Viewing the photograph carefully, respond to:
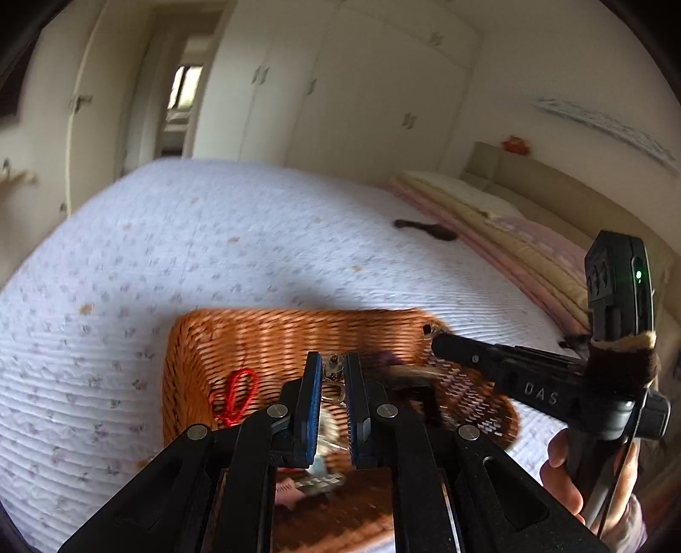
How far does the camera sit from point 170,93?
237.9 cm

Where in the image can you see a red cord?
(236, 394)

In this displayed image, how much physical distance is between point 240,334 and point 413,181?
1.438m

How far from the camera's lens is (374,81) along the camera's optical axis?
1542mm

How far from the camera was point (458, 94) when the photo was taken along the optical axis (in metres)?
1.730

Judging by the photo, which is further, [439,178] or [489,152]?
[489,152]

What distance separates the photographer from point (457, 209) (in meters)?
1.090

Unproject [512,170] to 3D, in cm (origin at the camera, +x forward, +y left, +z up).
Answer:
(129.6, -115.9, 78.7)

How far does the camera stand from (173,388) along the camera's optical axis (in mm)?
133

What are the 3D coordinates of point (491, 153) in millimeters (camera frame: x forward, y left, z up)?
(1426, -1099, 968)

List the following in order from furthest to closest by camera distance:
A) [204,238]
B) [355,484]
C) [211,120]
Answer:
[211,120] > [204,238] > [355,484]

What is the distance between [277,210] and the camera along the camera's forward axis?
2.060 ft

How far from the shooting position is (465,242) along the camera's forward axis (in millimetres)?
1011

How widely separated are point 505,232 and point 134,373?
45.36 inches

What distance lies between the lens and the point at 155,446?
0.142 metres

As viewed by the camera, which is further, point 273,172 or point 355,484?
point 273,172

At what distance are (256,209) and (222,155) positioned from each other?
1.409m

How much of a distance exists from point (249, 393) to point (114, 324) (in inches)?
7.04
